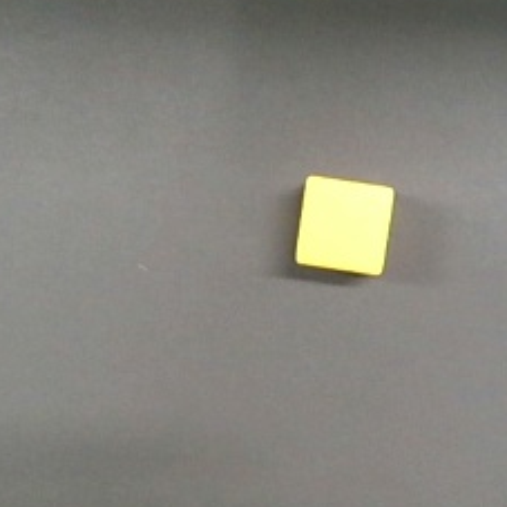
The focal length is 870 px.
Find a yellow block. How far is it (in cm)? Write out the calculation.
Pixel: (345, 233)
Edge pixels: (300, 219), (390, 232)
Span in the image = √((390 - 300)² + (232 - 219)²) = 91 px
True span ≈ 5.2 cm
Distance from the camera = focal length × true span / span in the image = 870 × 5.2 / 91 = 49.7 cm
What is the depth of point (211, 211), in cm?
53.9
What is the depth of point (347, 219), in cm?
48.7
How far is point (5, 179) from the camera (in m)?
0.541
